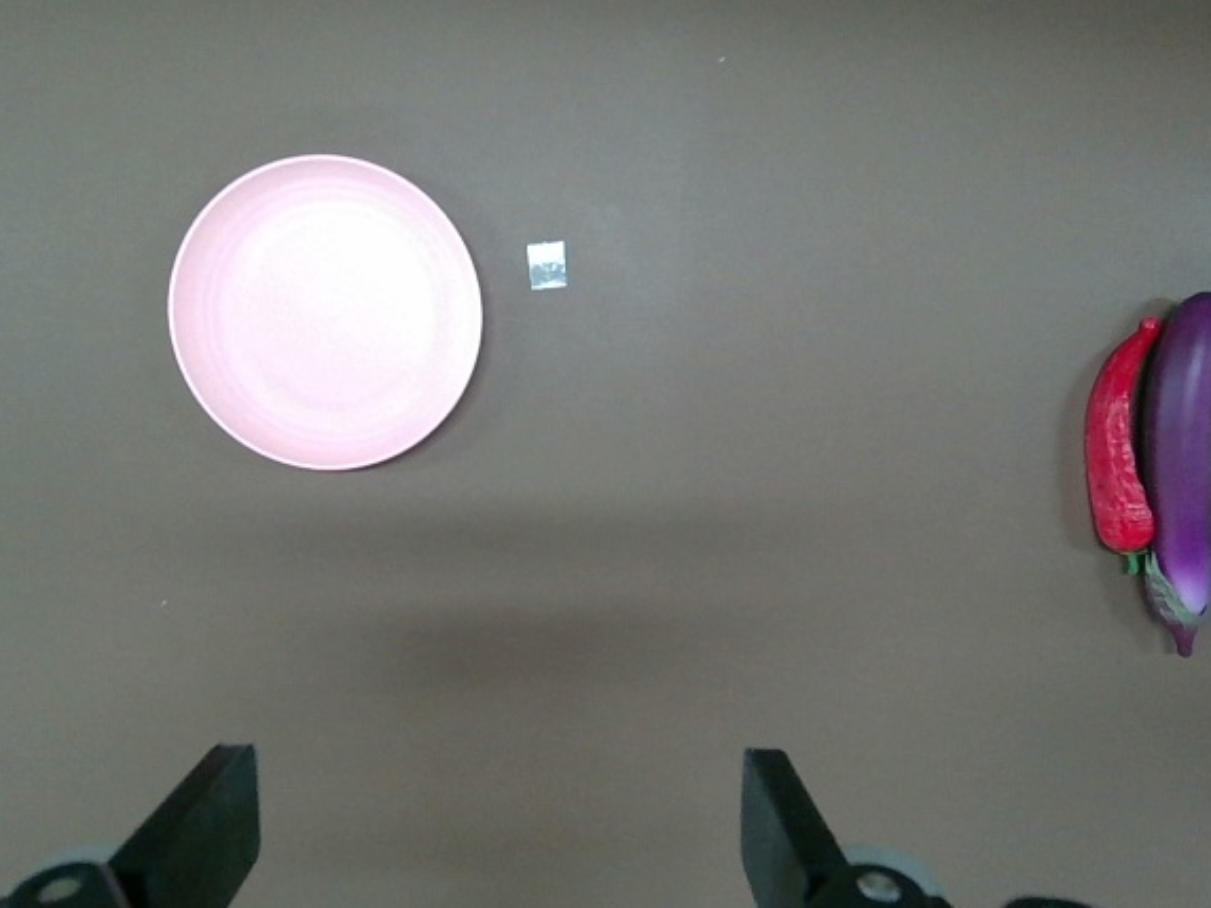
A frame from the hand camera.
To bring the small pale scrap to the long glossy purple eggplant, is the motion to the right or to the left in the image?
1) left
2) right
2
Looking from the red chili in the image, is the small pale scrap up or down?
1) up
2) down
1
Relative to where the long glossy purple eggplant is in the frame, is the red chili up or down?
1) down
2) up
1
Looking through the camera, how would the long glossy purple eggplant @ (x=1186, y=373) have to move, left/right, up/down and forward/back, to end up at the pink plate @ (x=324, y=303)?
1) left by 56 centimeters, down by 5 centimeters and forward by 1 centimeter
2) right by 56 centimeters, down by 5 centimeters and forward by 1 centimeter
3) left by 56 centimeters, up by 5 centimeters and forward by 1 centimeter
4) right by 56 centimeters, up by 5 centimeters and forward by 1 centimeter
3
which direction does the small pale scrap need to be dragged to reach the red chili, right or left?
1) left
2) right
2
